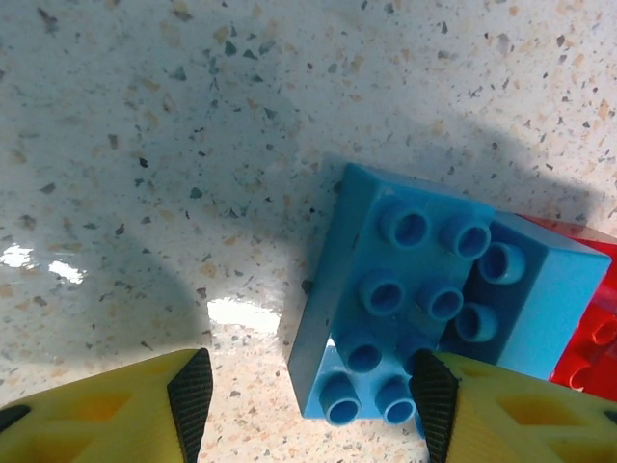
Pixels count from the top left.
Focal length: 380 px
### Operator question: how far should I jog the arm left/right and up/down to center on the light-blue brick at (386, 289)?
Right: 1.6 cm / up: 2.3 cm

### Let me know the depth of the light-blue brick at (386, 289).
8.4 cm

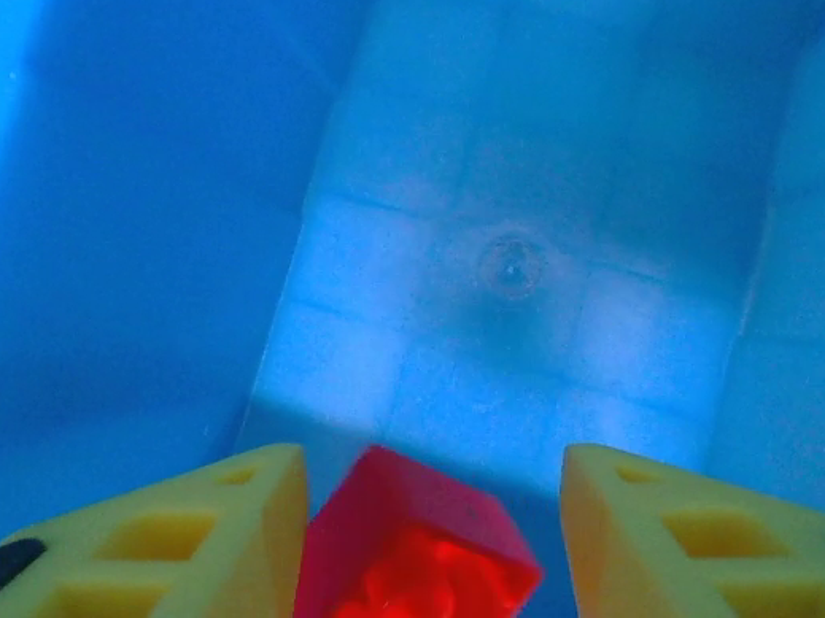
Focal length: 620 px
### Operator question: how far should I jog the arm left/right and up/down to center on the red brick at (414, 547)?
Left: 0.3 cm / down: 1.5 cm

### Let me know the depth of the red brick at (414, 547).
9.8 cm

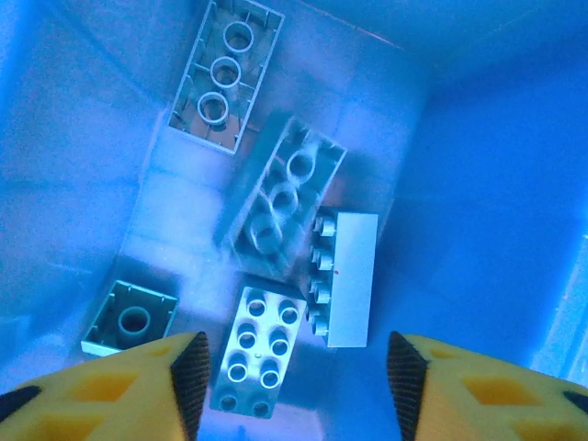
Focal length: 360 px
### Let me know the depth of the small hollow-side-up brick at (133, 318).
16.5 cm

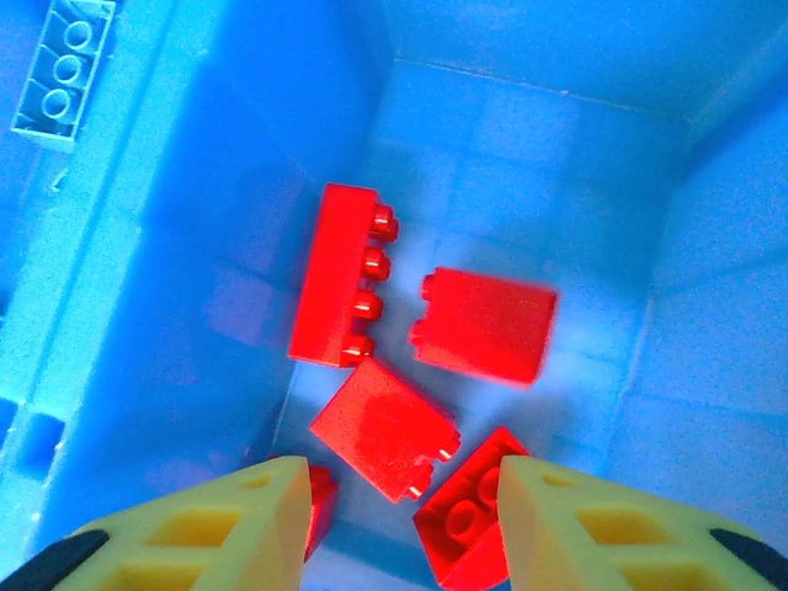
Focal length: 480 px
### Let me know the depth of the sorted red bricks.
16.9 cm

